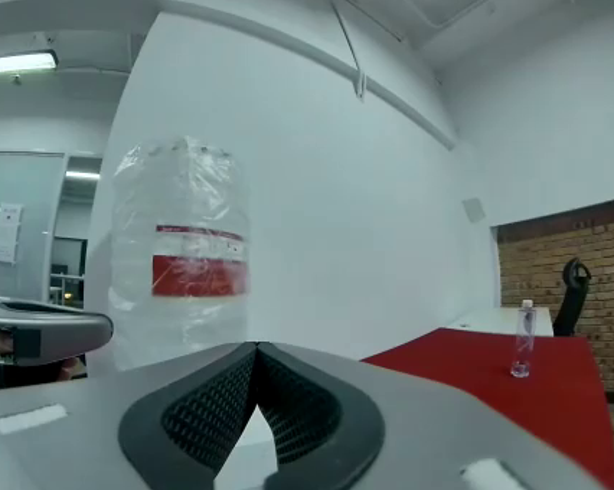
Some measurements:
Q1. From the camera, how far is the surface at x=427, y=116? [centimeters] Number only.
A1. 138.1

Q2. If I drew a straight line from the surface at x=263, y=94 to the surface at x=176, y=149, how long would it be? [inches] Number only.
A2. 23.0

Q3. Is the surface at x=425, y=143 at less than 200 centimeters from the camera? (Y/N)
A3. Y

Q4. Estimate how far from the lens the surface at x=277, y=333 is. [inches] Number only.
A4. 24.6

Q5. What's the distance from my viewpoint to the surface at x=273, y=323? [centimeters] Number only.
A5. 62.0

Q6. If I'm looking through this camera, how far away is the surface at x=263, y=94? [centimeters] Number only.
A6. 68.2

